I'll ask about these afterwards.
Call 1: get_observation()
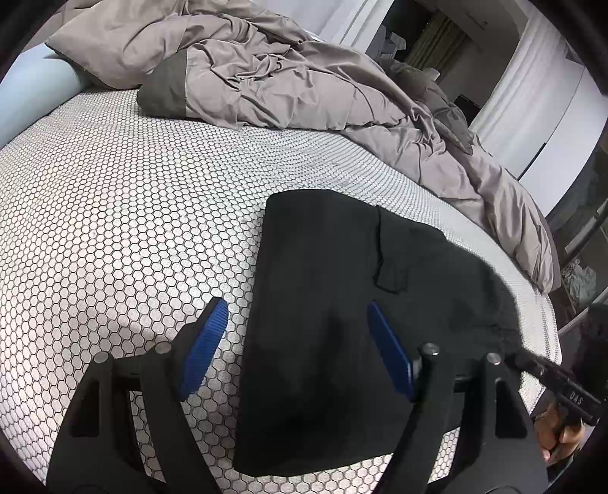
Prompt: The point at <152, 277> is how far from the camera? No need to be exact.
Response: About 0.19 m from the camera.

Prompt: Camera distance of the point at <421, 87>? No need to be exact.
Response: 0.64 m, roughly.

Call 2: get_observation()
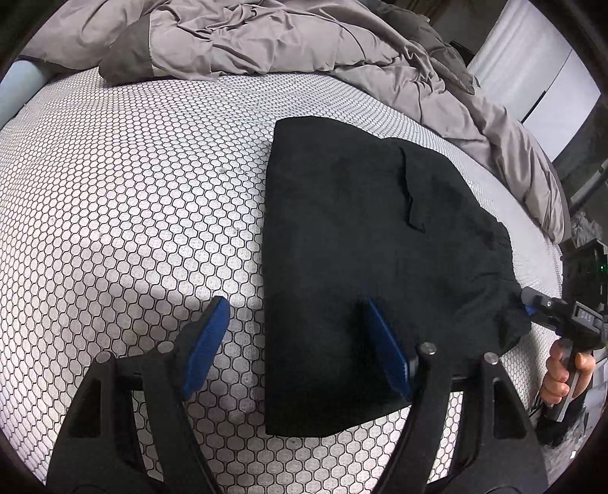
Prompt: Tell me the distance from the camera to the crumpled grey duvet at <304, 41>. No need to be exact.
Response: Around 0.39 m.

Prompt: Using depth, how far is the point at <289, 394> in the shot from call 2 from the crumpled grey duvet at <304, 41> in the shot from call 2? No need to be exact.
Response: Approximately 0.61 m.

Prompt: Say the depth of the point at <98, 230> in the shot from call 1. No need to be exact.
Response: 0.19 m from the camera.

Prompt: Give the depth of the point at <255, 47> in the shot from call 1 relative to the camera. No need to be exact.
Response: Maybe 0.50 m.

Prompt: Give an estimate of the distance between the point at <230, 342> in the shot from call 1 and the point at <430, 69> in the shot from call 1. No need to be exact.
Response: Around 3.73 m, point to point.

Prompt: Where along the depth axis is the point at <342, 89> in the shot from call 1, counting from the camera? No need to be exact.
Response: That's 0.53 m.

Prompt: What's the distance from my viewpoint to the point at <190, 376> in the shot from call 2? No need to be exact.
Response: 0.07 m from the camera.

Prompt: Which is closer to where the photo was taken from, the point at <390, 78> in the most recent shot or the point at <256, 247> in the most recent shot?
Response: The point at <256, 247> in the most recent shot, I think.

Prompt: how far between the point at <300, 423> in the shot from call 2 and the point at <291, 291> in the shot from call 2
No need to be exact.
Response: Roughly 0.08 m in a straight line.

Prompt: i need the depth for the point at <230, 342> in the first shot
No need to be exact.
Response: I'd say 0.19 m.

